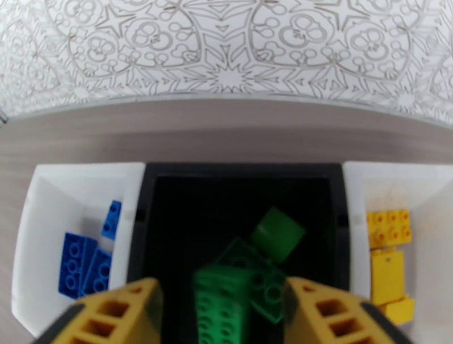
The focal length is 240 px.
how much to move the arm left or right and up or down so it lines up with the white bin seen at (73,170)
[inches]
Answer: left 4.6; up 0.7
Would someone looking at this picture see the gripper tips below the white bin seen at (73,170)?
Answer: yes
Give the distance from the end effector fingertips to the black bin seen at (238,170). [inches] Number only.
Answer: 2.6
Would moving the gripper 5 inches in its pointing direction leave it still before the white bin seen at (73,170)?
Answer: no
